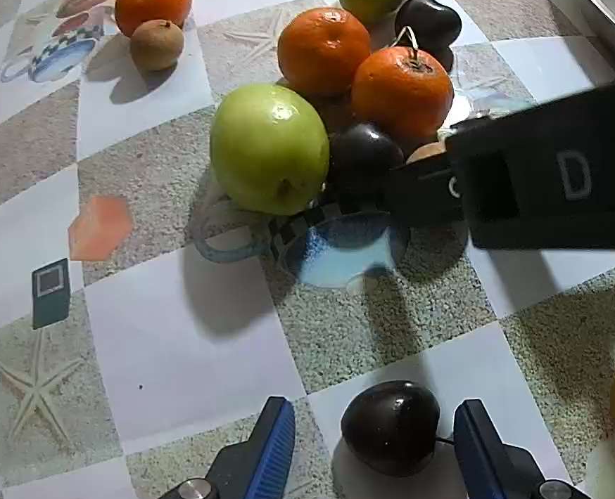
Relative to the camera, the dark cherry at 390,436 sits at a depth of 104 millimeters.
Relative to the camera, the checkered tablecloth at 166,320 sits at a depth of 140 millimeters.
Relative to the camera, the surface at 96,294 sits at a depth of 146 millimeters.
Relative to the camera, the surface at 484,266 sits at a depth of 138 millimeters.
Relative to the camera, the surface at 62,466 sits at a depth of 123 millimeters.
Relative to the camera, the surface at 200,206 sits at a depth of 156 millimeters.
